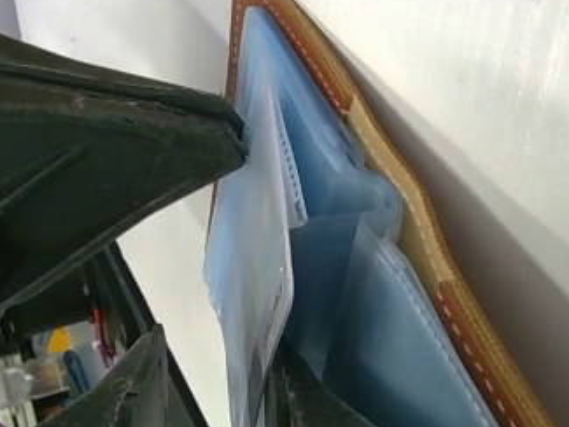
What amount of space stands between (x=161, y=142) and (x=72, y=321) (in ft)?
1.235

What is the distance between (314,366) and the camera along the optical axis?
135 millimetres

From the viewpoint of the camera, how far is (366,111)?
126mm

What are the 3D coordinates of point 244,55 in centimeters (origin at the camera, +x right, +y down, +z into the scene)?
(-1.0, -3.7, 16.2)

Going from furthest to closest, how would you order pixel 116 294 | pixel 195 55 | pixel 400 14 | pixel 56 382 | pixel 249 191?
pixel 56 382 > pixel 116 294 > pixel 195 55 > pixel 249 191 > pixel 400 14

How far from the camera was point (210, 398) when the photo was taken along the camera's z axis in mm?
293

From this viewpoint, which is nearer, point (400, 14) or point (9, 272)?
point (400, 14)

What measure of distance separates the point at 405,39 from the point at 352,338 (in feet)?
0.170

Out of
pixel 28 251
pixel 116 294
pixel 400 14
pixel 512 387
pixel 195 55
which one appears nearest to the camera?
pixel 512 387

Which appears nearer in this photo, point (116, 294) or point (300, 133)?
point (300, 133)

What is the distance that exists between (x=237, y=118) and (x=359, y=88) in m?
0.040

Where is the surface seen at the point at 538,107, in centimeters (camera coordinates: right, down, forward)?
(3.4, -1.4, 9.4)

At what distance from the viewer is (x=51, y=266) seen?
17.3 cm

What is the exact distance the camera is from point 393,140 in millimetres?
127

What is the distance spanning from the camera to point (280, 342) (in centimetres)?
13.1

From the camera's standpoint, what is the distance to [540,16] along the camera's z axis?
0.091 m

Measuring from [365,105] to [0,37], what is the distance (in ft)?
0.302

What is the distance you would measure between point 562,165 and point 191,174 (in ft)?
0.296

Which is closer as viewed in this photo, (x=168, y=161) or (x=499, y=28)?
(x=499, y=28)

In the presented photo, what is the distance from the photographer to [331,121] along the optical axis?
12.8cm

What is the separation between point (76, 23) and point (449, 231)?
1.028 ft

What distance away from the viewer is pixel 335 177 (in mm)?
117

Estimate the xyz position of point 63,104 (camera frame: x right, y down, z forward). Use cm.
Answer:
(-4.8, -2.4, 15.0)
